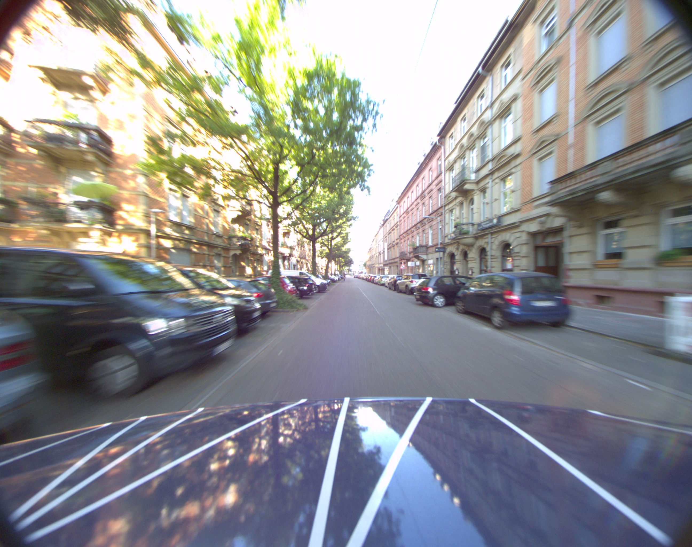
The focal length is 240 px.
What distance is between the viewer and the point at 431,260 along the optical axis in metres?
28.6

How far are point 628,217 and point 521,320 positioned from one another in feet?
19.4

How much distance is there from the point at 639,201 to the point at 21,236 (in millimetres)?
24026

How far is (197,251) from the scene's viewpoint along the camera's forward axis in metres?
16.5

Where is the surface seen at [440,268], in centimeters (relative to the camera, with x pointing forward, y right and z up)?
(2471, 946, 81)

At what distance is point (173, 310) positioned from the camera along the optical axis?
356 cm

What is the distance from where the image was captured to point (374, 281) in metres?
39.7

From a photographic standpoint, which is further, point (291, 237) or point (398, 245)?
point (398, 245)

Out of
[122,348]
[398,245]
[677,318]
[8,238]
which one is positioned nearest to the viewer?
[122,348]

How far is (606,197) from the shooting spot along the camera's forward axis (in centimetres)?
779

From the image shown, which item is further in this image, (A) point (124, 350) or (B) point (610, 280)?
(B) point (610, 280)

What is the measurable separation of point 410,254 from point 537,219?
26168 millimetres

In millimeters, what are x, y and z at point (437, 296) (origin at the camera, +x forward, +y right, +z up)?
(10932, 4065, -893)

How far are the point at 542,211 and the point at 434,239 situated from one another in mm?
15743

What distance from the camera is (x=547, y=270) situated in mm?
12989

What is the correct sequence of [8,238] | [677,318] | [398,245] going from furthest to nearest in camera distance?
[398,245] > [8,238] > [677,318]

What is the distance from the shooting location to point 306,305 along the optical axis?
42.2 feet

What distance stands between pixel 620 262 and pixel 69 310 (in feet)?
46.9

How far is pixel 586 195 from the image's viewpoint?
8.40 m

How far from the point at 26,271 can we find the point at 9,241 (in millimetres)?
13276

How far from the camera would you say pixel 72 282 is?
299 centimetres

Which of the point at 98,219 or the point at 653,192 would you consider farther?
the point at 98,219

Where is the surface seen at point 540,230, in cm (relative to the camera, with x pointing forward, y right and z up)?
(1202, 955, 226)
